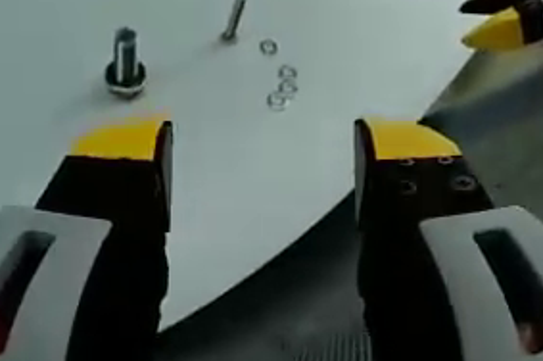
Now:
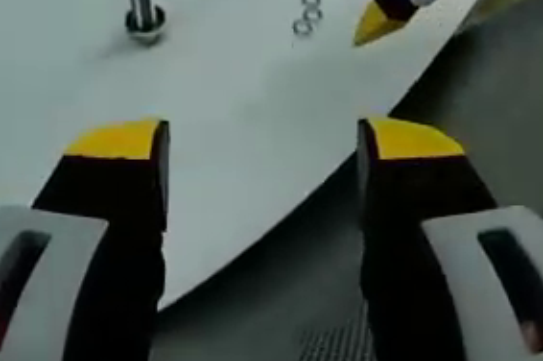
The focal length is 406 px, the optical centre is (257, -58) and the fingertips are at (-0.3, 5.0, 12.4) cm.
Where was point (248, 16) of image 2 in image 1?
[226, 81]
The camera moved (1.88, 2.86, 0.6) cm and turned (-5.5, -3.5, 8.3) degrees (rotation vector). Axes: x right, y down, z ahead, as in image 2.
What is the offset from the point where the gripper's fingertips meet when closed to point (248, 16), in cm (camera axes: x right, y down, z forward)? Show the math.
In image 1: (226, 81)
Lens distortion: too large to triangulate
Depth by eye ≈ 37.2 cm
Right of the camera = (x - centre x) × depth / focal length = (248 - 257) × 37.2 / 406 = -0.8 cm
Down from the camera = (y - centre y) × depth / focal length = (16 - (-58)) × 37.2 / 406 = 6.8 cm
From the fingertips = (right, down, depth) - fingertips = (-0.8, 6.8, 37.2) - (-0.3, 5.0, 12.4) = (-0.5, 1.8, 24.8) cm
Between the fingers? no
